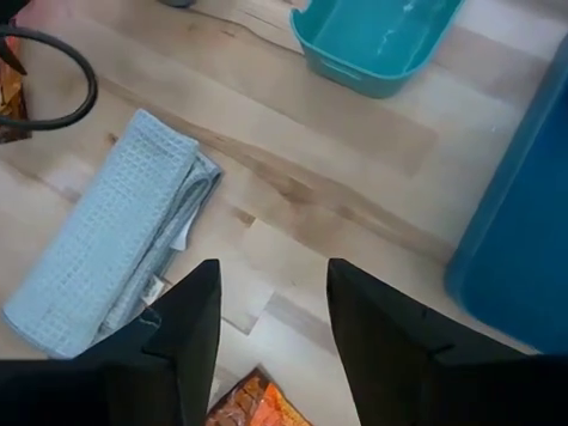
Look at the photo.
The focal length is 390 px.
How far must I push the gripper forward so the fingertips line up with the teal tray near (368,40)?

~262 mm

How far above or below the gripper's pointing line does the teal tray near (368,40) sit in the in-hand camera?

up: 78 mm

Which way is the teal tray near (368,40), left or right of the gripper jaws?

right

